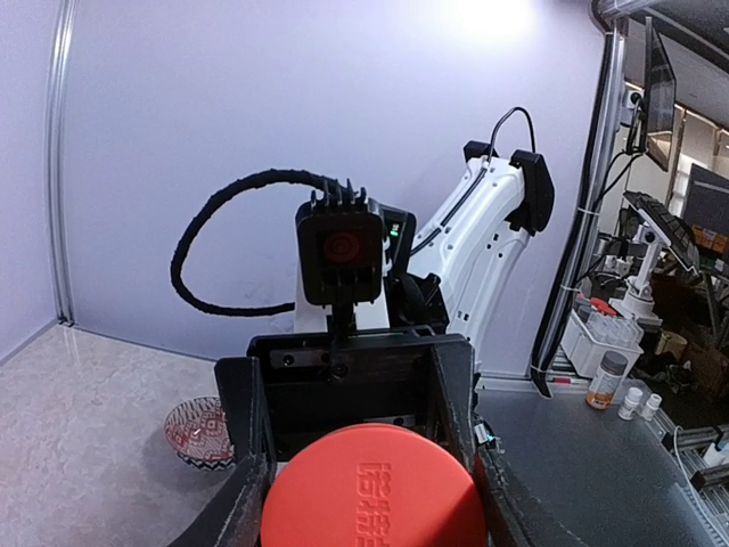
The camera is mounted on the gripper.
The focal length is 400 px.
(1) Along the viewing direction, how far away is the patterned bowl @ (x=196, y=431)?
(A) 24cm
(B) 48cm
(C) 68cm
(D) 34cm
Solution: B
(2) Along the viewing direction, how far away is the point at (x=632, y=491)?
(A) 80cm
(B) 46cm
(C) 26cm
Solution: B
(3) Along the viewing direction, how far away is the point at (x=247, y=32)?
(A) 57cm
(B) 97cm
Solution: A
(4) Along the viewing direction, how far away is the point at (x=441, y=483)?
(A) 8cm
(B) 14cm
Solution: A
